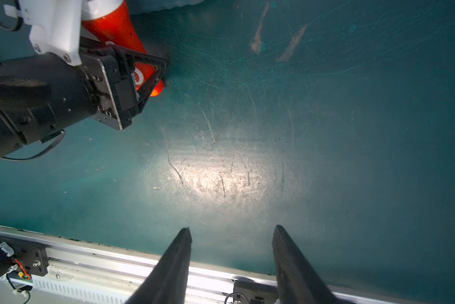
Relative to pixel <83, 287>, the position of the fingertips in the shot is higher.
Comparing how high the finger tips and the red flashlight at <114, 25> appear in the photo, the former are lower.
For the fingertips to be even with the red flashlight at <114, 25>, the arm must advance 12 cm.
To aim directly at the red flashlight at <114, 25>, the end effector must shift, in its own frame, up.
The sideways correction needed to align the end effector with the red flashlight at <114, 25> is 11 cm to the left.
